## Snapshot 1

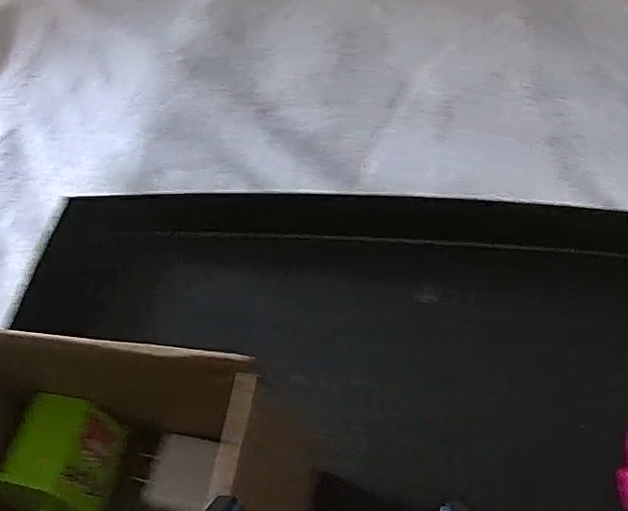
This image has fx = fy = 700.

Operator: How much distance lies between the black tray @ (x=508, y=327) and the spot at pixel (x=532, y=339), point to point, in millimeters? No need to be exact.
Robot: 13 millimeters
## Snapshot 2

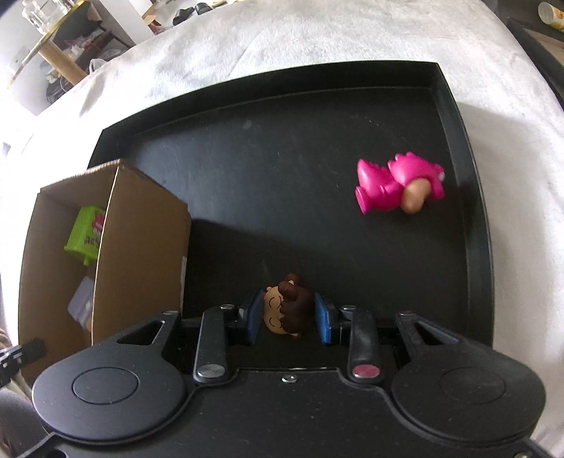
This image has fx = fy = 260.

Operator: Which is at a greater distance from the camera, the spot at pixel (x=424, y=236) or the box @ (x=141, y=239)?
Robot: The spot at pixel (x=424, y=236)
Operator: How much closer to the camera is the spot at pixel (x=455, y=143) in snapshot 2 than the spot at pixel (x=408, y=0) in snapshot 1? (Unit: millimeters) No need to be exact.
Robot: 341 millimeters
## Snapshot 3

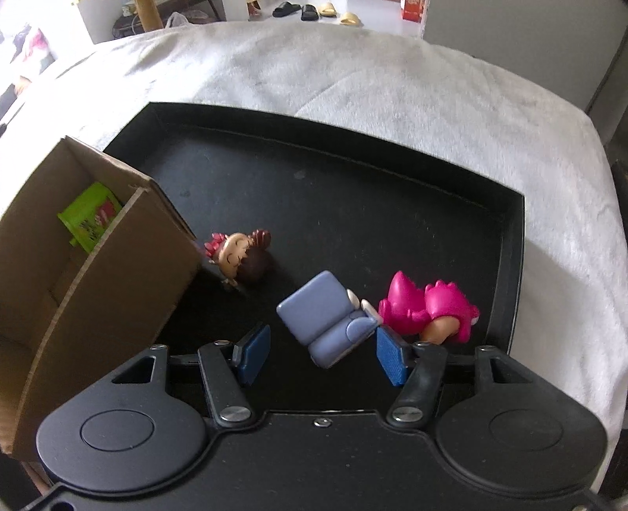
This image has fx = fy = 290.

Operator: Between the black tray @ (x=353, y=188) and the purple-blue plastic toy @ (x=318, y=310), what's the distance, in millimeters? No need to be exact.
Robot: 122 millimeters
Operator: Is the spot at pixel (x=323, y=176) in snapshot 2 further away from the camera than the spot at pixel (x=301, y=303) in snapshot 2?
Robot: Yes
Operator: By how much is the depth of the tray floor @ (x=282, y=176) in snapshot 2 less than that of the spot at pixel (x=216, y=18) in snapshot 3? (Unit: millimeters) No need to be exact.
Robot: 957 millimeters
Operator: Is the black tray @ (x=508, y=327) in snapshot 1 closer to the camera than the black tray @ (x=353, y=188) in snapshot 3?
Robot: No
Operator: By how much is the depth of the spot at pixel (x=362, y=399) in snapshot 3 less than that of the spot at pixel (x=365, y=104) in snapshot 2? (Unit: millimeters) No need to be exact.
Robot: 42 millimeters
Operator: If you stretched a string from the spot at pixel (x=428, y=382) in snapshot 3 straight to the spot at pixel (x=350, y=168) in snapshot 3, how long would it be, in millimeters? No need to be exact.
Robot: 206 millimeters
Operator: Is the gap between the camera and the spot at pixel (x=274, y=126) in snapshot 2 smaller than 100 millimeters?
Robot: No
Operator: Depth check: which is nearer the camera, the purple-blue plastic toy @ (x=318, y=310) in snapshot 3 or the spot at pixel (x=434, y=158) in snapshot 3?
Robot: The purple-blue plastic toy @ (x=318, y=310) in snapshot 3
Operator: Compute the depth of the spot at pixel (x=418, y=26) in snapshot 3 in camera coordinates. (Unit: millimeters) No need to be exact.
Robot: 1392 millimeters
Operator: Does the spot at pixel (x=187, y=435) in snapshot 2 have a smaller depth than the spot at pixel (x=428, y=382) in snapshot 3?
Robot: Yes
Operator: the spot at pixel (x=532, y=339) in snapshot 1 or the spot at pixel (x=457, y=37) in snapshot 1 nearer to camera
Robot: The spot at pixel (x=532, y=339) in snapshot 1
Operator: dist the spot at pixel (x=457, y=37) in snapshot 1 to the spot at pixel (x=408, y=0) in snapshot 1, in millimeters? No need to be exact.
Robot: 63 millimeters
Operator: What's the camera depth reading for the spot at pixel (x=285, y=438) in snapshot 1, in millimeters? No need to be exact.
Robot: 251 millimeters
